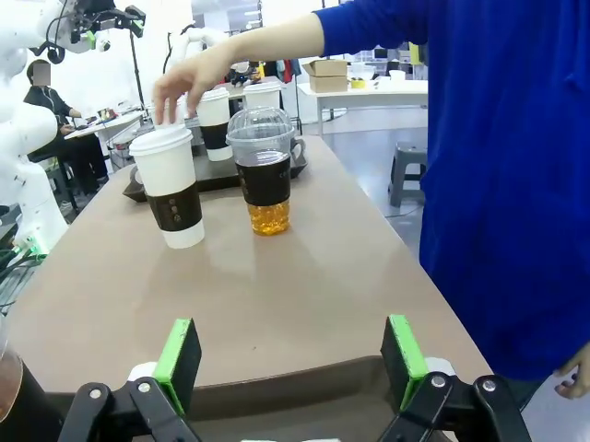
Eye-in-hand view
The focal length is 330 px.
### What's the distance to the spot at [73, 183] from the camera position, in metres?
2.748 metres

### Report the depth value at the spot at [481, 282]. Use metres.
0.382 metres

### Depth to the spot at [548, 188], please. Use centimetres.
25.7 centimetres

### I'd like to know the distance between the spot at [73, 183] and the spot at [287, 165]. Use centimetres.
318.4 centimetres

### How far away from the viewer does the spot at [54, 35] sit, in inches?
18.2 inches

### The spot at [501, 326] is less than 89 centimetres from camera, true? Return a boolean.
true

